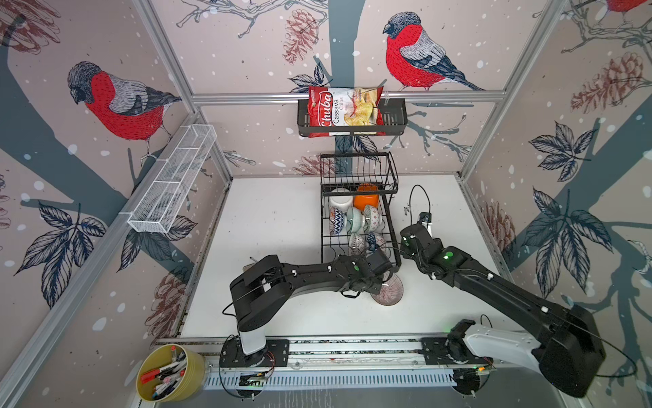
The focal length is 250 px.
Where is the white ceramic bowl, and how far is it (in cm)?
(341, 199), 104.0 cm
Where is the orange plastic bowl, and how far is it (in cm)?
(360, 201), 103.6 cm
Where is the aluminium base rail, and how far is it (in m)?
(365, 361), 0.735 m
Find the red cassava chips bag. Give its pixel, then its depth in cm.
(327, 107), 89.6 cm
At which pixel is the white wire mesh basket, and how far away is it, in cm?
(158, 208), 71.7 cm
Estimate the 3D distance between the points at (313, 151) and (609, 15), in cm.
98.1
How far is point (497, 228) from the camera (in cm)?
102.9
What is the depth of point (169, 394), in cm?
56.7
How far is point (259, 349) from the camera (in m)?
0.629
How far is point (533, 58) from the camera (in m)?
0.830
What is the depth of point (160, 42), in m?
0.782
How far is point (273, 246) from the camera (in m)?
0.994
